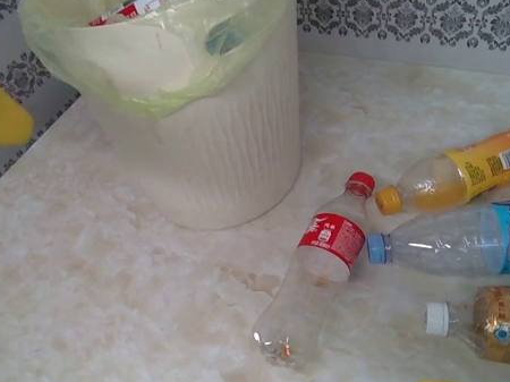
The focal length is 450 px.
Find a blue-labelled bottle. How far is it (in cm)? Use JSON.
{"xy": [493, 238], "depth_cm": 40.6}
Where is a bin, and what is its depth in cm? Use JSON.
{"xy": [188, 83], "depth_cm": 37.9}
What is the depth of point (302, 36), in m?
0.729
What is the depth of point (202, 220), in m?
0.557
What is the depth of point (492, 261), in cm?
40.8
